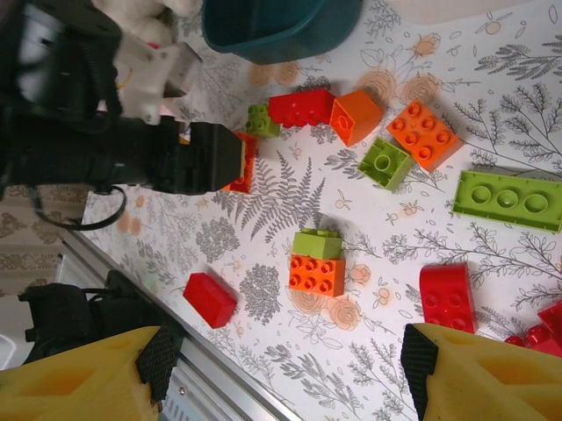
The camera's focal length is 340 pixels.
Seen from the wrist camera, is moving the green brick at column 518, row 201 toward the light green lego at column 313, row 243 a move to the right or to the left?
left
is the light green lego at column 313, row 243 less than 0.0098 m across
no
